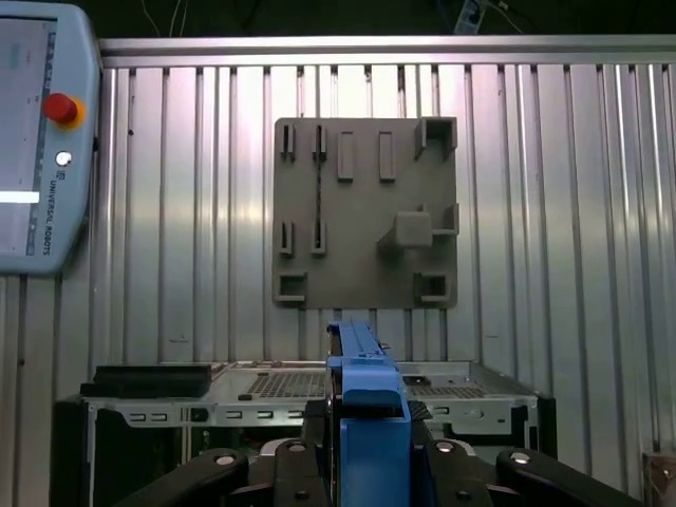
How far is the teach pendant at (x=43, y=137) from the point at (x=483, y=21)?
138 centimeters

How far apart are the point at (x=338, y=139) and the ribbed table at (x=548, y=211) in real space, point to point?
26 centimeters

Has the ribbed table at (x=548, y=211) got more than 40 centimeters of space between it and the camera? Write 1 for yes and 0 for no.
1

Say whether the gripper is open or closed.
The gripper is closed around an object.

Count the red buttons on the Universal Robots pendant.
There is one red button on the pendant.

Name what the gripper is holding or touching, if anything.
A blue plastic part

